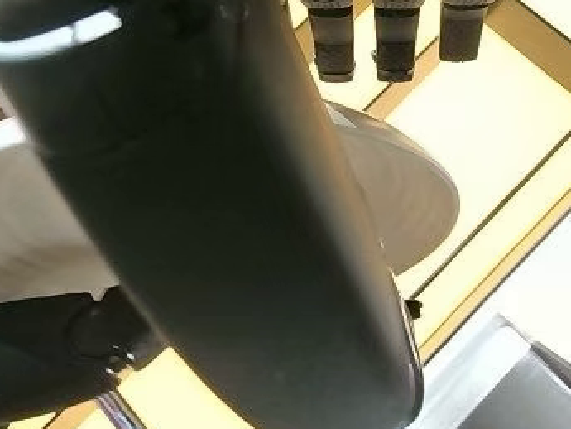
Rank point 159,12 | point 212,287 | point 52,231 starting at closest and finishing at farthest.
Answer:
point 159,12 → point 212,287 → point 52,231

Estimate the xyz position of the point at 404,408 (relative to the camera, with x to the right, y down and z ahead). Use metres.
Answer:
(0.024, 0.037, 0.098)

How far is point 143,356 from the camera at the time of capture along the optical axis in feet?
0.61

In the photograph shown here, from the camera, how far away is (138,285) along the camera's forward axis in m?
0.07

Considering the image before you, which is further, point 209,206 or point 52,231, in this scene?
point 52,231

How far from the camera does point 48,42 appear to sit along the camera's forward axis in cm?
5.1

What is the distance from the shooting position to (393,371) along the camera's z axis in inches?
3.48

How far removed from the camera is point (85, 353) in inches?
7.05

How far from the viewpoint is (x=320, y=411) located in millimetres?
93

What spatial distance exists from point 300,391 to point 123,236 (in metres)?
0.04

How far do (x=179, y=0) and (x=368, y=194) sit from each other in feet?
0.28

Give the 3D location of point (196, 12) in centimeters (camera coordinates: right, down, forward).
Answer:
(-0.9, -2.0, 4.9)

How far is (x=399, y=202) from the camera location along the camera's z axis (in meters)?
0.13

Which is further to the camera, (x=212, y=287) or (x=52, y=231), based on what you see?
(x=52, y=231)

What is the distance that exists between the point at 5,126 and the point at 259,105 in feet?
0.31

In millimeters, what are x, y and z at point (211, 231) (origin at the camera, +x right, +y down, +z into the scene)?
(-9, 2, 63)

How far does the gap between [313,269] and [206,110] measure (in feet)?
0.09

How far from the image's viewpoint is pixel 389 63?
15.2cm

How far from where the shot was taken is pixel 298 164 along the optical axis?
0.197ft

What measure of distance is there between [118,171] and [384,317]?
0.05m

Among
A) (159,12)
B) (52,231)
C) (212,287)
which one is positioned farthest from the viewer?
(52,231)

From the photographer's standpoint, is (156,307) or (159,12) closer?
(159,12)
